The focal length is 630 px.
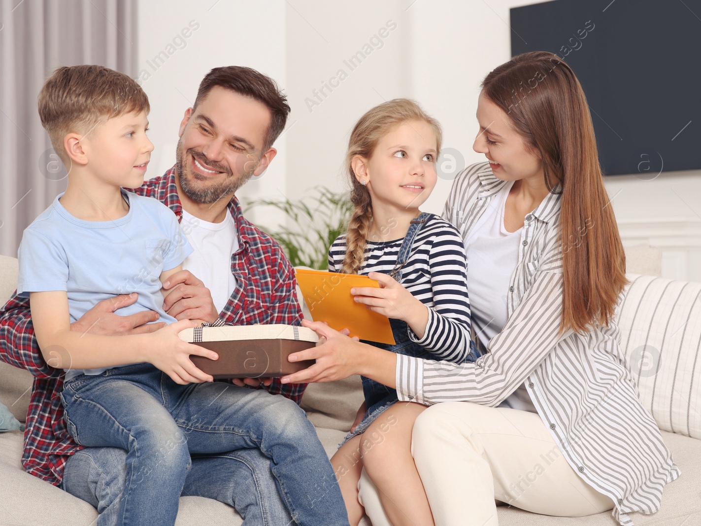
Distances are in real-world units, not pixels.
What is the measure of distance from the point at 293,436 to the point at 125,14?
3220 millimetres

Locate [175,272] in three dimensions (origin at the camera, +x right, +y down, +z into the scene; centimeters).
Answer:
(-37, 2, 132)

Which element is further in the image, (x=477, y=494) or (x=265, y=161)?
(x=265, y=161)

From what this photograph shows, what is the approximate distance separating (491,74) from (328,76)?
2.64 meters

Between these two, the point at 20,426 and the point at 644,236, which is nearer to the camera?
the point at 20,426

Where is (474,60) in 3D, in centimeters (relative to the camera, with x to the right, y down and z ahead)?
(69, -113, 354)

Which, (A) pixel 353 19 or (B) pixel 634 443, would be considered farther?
(A) pixel 353 19

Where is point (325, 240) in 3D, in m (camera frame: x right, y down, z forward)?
(-0.14, -0.13, 3.63)

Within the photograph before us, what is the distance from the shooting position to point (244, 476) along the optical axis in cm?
118

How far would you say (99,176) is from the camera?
1192 millimetres

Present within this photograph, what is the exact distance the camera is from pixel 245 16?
12.6 ft

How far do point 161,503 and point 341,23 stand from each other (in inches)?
132

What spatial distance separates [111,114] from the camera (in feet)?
3.84

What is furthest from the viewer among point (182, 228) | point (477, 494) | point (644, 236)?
point (644, 236)

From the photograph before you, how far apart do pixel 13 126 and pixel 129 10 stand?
1.03 m

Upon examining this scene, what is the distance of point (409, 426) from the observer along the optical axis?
46.3 inches

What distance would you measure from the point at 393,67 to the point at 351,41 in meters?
0.31

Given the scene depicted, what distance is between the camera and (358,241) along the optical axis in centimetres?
147

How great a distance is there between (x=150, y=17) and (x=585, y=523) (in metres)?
3.54

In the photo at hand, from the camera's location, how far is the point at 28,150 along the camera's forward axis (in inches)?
124

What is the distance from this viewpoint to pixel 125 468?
1076mm

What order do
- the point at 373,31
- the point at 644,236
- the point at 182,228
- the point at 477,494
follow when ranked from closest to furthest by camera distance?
1. the point at 477,494
2. the point at 182,228
3. the point at 644,236
4. the point at 373,31

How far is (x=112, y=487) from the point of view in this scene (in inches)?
42.0
